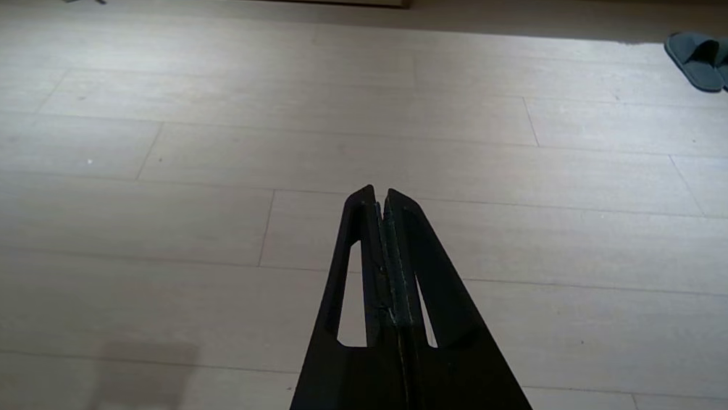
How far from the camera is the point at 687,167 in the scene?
44.07 inches

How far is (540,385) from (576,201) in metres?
0.438

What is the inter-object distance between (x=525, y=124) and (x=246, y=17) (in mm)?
899

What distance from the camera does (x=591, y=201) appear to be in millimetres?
1026

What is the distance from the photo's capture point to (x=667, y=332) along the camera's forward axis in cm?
82.8

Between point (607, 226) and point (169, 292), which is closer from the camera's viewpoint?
point (169, 292)

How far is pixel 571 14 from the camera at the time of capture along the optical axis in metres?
1.585

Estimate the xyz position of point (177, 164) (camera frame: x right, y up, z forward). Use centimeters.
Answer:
(-41.1, 9.0, 101.6)

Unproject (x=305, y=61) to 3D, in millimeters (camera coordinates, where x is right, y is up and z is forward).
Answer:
(-165, 398, 1311)

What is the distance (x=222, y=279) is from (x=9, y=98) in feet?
2.622

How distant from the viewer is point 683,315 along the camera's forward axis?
0.853 metres

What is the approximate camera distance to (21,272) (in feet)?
2.664

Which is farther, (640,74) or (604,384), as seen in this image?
(640,74)

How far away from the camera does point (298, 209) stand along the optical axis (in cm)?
95.4

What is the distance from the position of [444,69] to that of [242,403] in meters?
1.016

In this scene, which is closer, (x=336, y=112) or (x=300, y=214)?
(x=300, y=214)

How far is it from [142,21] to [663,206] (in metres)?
1.479

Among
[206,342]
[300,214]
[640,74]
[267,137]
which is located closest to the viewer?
[206,342]

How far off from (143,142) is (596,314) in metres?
1.001

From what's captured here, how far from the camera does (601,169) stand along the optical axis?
1096 millimetres

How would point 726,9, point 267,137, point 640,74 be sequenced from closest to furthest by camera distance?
point 267,137 → point 640,74 → point 726,9

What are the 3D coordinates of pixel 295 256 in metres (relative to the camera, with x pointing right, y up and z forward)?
(-0.129, -0.097, 0.877)

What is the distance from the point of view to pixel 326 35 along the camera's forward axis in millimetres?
1412
